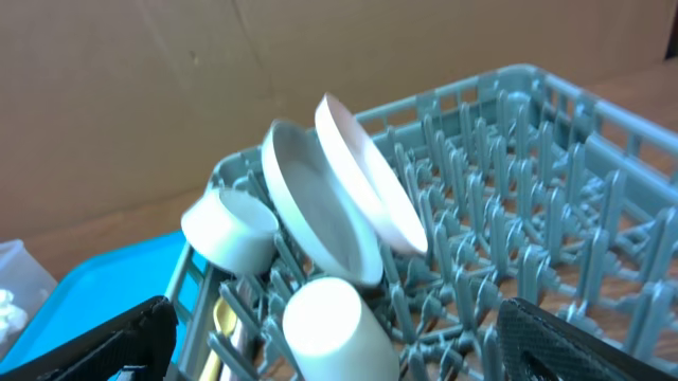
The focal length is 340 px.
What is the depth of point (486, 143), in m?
0.446
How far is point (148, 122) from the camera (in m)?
0.640
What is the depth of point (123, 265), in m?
0.573
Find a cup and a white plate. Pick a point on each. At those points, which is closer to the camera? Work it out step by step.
Cup: at (335, 334), depth ≈ 21.5 cm
White plate: at (321, 233), depth ≈ 27.9 cm
Comparison: 21.5 < 27.9
Closer: cup
